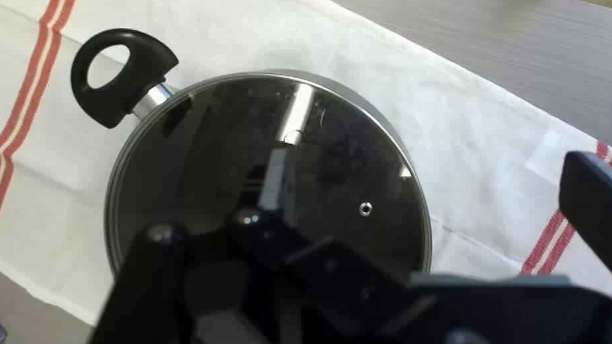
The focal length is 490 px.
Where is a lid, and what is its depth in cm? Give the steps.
Position in the image: (248, 115)
Edges: (114, 169), (415, 177)
Span in the image = √((415 − 114)² + (177 − 169)²) = 301 px
Real span ≈ 21.8 cm
Depth = focal length × real span ÷ span in the image = 490 × 21.8 ÷ 301 = 35.5 cm
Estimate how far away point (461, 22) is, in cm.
42.8
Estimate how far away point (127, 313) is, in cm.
8.6
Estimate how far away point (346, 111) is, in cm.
33.7
